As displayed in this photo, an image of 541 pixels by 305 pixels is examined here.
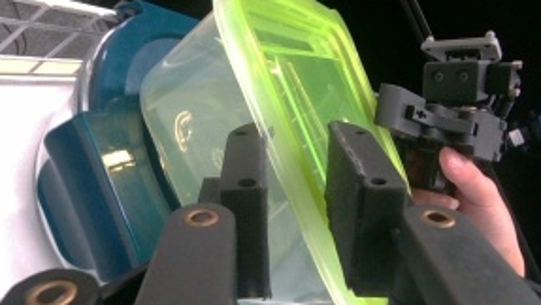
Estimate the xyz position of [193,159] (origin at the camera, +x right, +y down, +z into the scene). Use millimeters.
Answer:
(-25, 2, 132)

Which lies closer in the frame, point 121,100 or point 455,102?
point 121,100

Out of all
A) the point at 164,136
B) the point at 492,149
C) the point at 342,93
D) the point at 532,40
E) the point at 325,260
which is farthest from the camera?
the point at 532,40

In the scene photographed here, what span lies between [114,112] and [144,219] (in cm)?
3.6

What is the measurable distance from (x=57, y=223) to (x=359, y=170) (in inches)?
3.88

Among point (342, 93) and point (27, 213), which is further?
point (342, 93)

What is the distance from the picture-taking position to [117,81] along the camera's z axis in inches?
5.49

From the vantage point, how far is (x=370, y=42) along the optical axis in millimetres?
1198

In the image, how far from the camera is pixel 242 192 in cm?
8.0

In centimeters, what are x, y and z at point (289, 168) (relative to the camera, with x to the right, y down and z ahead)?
(0.5, 0.4, 10.6)

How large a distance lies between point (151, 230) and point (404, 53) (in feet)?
3.806

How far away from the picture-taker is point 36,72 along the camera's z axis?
0.196 metres

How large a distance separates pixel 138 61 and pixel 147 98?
0.065 feet

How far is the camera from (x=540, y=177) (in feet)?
3.668

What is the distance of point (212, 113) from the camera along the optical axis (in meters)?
0.126

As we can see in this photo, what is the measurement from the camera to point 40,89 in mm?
196

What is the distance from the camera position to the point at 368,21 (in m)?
1.193

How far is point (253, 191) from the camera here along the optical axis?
0.263 feet

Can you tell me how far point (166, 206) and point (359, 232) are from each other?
0.069 meters

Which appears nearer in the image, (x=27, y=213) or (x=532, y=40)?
(x=27, y=213)

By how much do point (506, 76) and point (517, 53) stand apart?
950 millimetres

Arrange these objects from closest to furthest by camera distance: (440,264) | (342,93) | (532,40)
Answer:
(440,264), (342,93), (532,40)

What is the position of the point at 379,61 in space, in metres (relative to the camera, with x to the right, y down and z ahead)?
(0.317, -0.264, 1.196)
